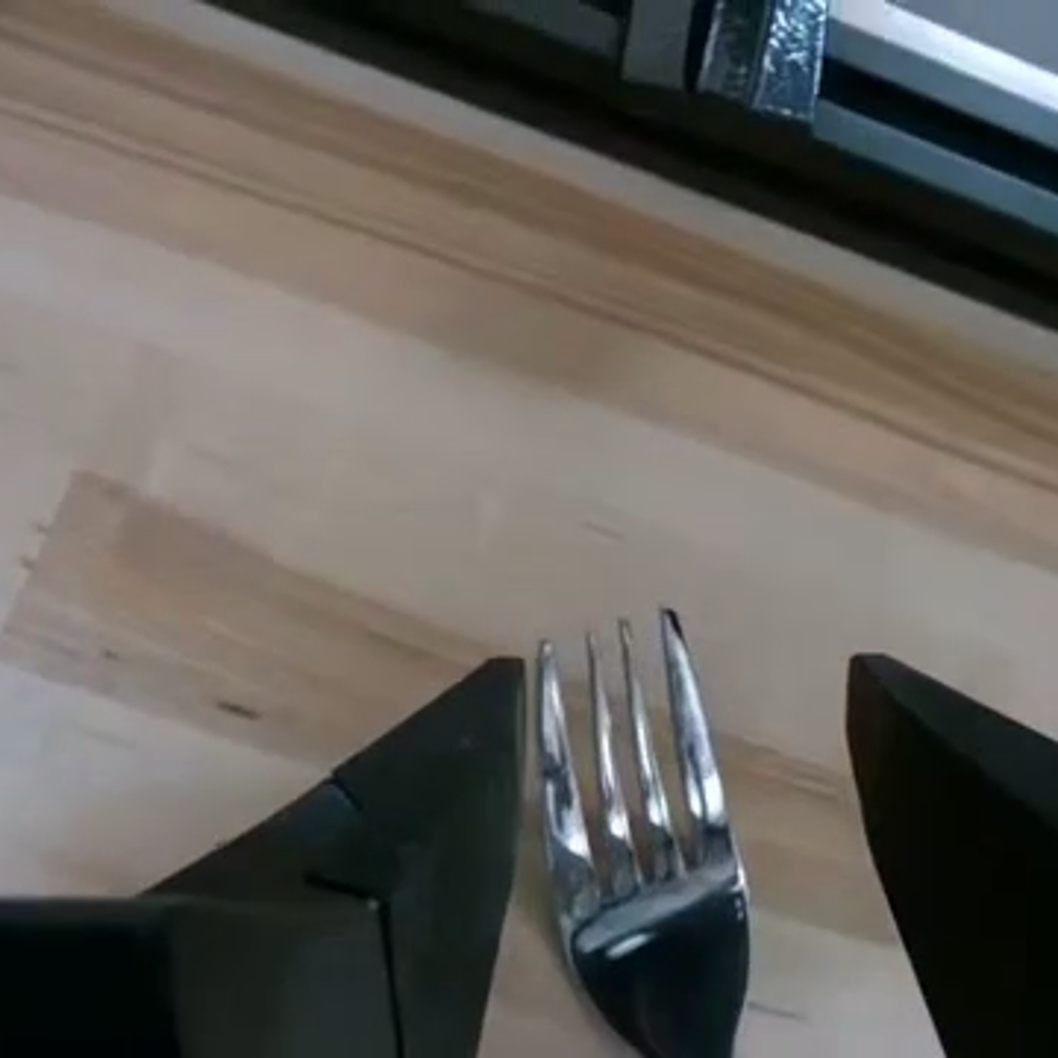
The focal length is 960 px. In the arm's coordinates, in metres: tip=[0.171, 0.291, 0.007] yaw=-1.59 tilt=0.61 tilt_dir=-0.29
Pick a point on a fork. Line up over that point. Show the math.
Fork: pixel (668, 947)
Spot straight below the gripper: (669, 708)
Gap right in the image: about 0.000 m
Gap up in the image: about -0.028 m
Image right, in the arm's axes = (cos(yaw), sin(yaw)) = (cos(-1.59), sin(-1.59)) = (-0.019, -1.000)
Image up, in the arm's axes = (-sin(yaw), cos(yaw)) = (1.000, -0.019)
Move = gap right * image right + gap up * image up = 0.000 * (-0.019, -1.000) + (-0.028) * (1.000, -0.019) = (-0.028, 0.001) m
New position = tip + move = (0.171, 0.291) + (-0.028, 0.001) = (0.143, 0.292) m
Length of the move = sqrt((-0.028)^2 + 0.001^2) = 0.028 m
Lined up before moving (within 0.02 m)? 0.028 >= 0.02, so no
